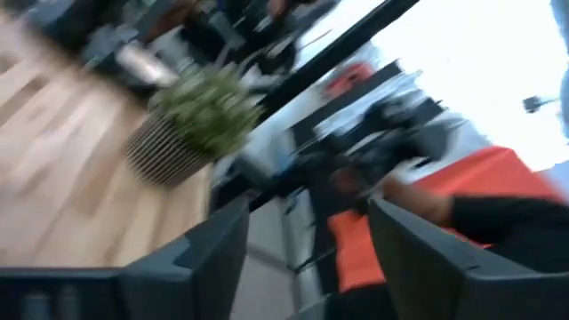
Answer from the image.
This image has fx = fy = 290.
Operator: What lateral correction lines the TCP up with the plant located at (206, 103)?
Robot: Something like 13.5 centimeters left.
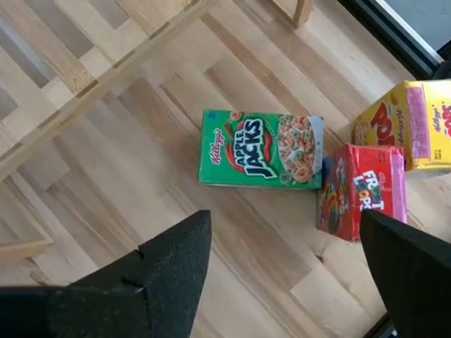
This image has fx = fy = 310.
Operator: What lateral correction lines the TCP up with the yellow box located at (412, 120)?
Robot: Something like 10.4 centimeters right.
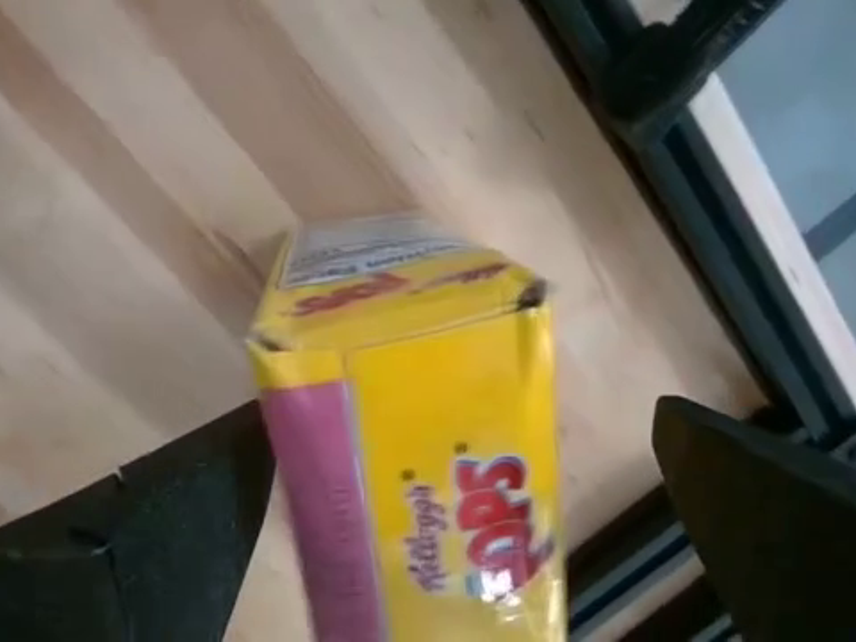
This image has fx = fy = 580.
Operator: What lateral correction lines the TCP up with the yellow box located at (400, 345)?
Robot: Something like 1.3 centimeters left.
